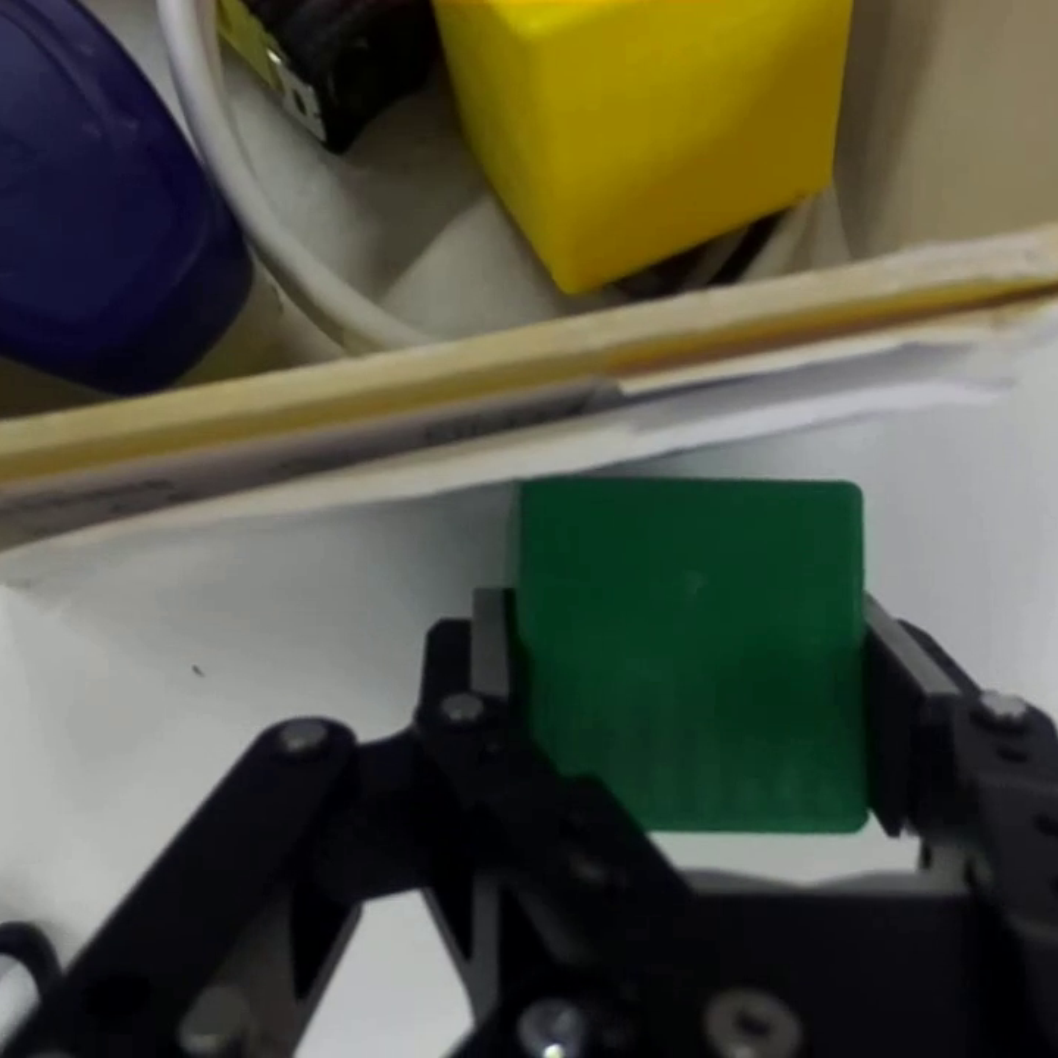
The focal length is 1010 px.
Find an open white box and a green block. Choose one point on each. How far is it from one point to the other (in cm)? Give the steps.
Open white box: at (485, 366), depth: about 9.4 cm
Green block: at (692, 544), depth: about 15.0 cm
Gap in the image plane: about 3.6 cm
Depth gap = 15.0 - 9.4 = 5.6 cm
Distance = sqrt(gap in the image plane^2 + depth gap^2) = sqrt(3.6^2 + 5.6^2) = 6.7 cm
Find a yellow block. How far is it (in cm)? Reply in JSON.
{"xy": [661, 134], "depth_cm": 14.8}
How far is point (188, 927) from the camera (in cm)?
8.8
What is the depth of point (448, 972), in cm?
18.5
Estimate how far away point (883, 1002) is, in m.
0.078
